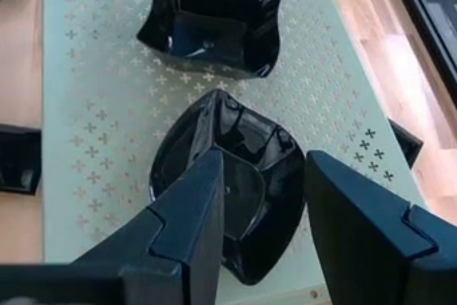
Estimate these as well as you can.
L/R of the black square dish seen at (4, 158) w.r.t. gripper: left
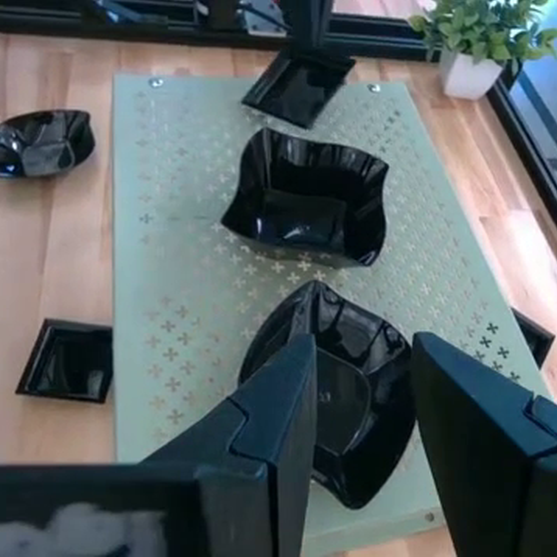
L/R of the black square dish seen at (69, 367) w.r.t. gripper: left
